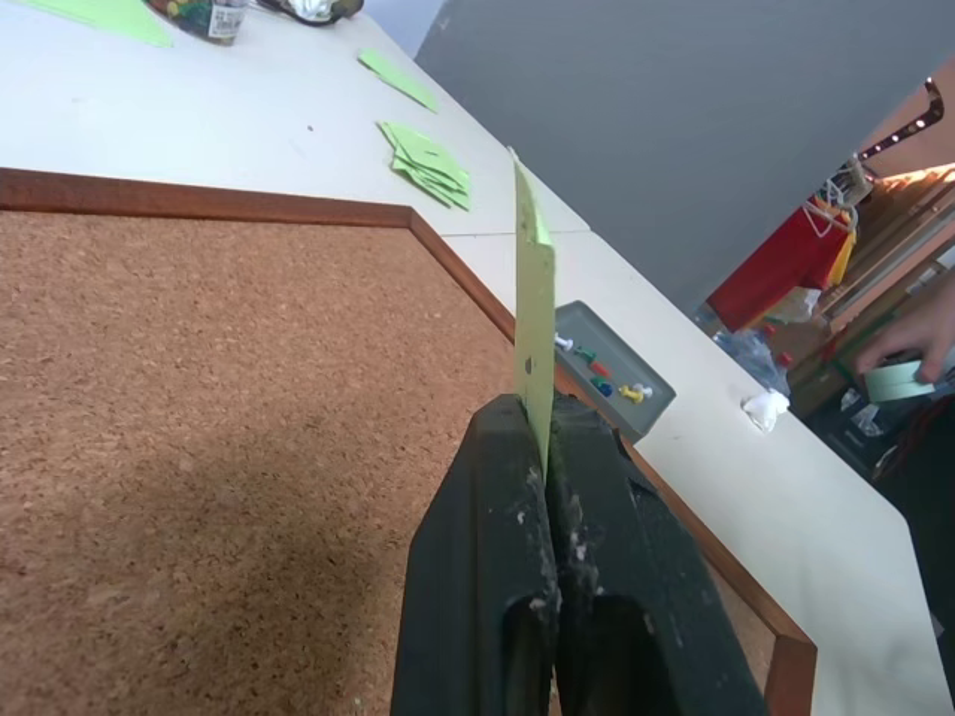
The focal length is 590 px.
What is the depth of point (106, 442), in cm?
13.8
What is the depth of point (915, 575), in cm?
46.8
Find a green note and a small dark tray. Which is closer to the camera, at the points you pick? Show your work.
Green note: pixel (369, 58), depth ≈ 57.0 cm
Small dark tray: pixel (578, 324), depth ≈ 40.1 cm
Depths: 40.1 < 57.0
Closer to the camera: small dark tray
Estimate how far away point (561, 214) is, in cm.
60.2
